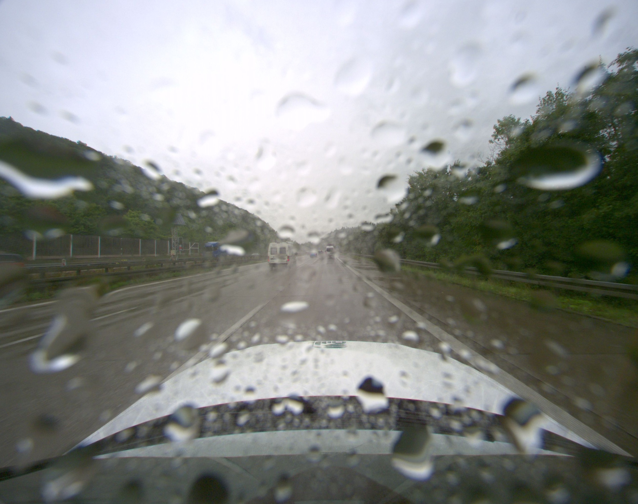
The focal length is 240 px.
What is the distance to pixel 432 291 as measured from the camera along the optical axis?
910cm

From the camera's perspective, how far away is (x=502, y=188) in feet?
42.1

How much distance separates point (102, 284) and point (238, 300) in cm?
843

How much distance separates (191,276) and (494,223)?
63.9 ft

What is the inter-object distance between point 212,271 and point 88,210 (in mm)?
31134

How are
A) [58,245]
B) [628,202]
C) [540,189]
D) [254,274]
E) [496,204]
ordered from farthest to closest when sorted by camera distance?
1. [58,245]
2. [254,274]
3. [496,204]
4. [540,189]
5. [628,202]

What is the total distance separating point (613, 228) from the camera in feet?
27.3

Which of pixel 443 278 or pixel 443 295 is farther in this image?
pixel 443 278

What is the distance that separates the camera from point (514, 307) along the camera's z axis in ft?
20.4

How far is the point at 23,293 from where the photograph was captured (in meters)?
8.96

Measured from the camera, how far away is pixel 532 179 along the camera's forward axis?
11.1m

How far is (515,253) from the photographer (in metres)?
12.7

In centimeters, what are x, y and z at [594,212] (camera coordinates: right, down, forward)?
(874, -122, 770)

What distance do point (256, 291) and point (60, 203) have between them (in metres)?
42.8

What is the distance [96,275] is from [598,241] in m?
20.9

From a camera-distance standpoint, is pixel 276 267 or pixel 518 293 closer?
pixel 518 293

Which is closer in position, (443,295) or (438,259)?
(443,295)

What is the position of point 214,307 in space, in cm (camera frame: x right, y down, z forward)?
(-322, 165, 703)

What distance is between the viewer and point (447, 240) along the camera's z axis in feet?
64.5

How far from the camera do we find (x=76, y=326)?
5332 mm

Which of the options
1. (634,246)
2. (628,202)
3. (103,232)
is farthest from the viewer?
(103,232)

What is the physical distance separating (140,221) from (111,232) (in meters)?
10.6

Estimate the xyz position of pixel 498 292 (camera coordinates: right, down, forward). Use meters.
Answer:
(5.83, 1.37, 7.95)
